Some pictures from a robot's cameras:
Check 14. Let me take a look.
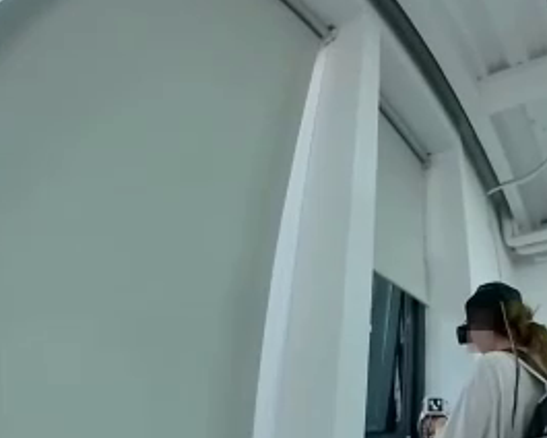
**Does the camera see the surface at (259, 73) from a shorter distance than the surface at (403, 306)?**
Yes

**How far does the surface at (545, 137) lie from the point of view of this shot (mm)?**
1539 mm

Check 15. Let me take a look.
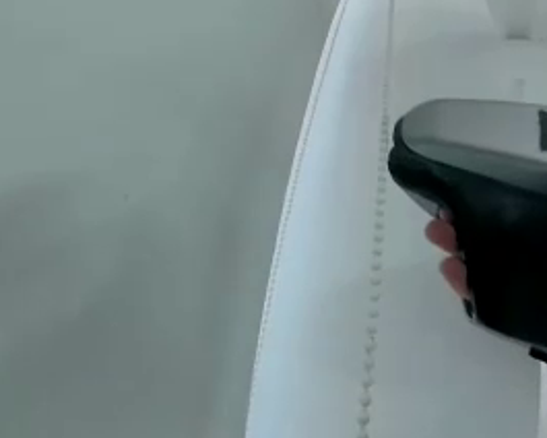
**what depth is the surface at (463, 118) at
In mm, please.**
111 mm

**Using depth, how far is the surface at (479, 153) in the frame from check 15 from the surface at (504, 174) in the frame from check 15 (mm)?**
13 mm

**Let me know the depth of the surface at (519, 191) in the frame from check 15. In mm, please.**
104 mm

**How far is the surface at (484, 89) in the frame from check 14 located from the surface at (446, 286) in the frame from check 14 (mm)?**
1073 mm

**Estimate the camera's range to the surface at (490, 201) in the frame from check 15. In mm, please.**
115 mm

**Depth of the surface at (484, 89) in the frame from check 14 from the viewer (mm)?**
1406 mm

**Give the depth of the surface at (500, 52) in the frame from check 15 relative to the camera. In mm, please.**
1210 mm

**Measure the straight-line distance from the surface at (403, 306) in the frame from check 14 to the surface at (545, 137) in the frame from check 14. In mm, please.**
1510 mm

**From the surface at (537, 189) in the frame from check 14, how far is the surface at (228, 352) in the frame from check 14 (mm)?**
2483 mm

